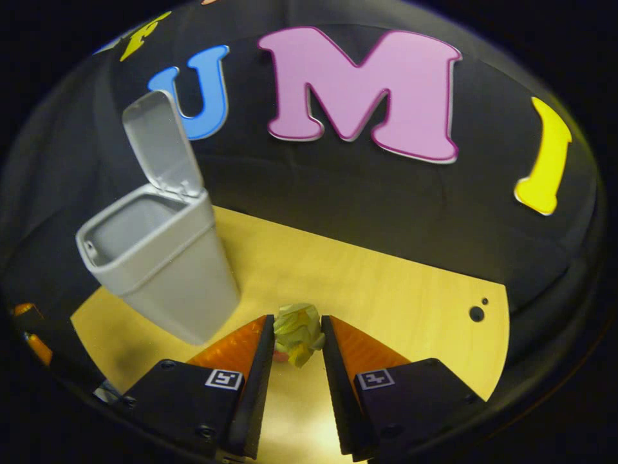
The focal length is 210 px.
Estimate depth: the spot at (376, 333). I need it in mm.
350 millimetres
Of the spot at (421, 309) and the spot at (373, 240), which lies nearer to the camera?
The spot at (421, 309)
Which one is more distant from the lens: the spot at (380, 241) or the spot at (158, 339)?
The spot at (380, 241)
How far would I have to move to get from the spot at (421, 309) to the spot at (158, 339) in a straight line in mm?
600 millimetres
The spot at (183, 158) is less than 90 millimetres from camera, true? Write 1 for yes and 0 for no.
0
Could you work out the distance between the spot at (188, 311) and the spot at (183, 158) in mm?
249 millimetres
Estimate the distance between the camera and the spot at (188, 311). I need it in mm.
249 millimetres
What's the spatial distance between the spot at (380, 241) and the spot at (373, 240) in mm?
17 millimetres
